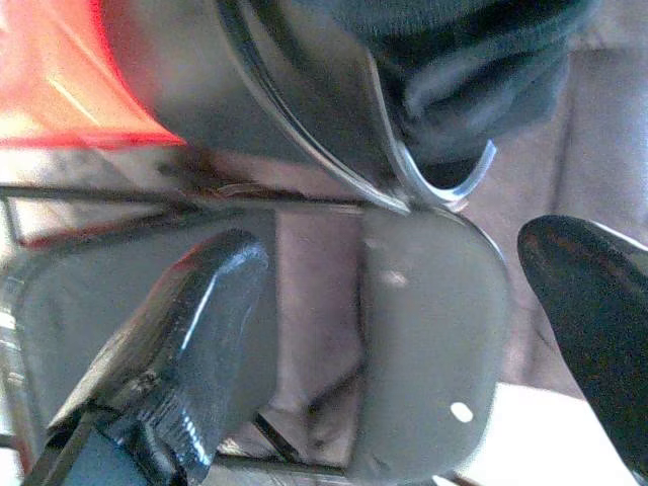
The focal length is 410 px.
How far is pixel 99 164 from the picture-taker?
75.9 centimetres

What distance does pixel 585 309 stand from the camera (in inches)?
3.11

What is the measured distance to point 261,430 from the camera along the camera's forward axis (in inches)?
28.67

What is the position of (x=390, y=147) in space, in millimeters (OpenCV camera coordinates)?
(33, -45, 205)

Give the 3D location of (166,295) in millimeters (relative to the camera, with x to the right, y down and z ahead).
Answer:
(-27, 10, 69)

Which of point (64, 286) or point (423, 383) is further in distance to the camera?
point (423, 383)

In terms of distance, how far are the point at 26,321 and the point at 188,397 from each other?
1.303 feet

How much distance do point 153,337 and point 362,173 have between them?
0.18 meters

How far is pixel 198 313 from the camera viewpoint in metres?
0.07

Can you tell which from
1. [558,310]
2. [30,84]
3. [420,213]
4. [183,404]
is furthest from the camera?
[420,213]

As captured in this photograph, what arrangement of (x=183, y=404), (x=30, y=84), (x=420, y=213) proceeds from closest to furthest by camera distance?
1. (x=183, y=404)
2. (x=30, y=84)
3. (x=420, y=213)

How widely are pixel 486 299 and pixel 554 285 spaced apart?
458mm

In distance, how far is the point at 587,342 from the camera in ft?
0.26

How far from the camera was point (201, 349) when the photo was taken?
0.07 metres

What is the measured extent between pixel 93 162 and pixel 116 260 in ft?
1.36

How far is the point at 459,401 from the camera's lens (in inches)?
22.19

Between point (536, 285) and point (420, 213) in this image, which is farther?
point (420, 213)

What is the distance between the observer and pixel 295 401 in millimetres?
837

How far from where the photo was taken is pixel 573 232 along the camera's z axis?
8.5cm

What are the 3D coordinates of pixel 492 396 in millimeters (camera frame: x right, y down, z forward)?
(226, 214, 554)

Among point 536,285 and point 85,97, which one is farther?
point 85,97

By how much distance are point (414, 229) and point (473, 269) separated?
88mm

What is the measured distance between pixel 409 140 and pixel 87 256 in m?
0.35
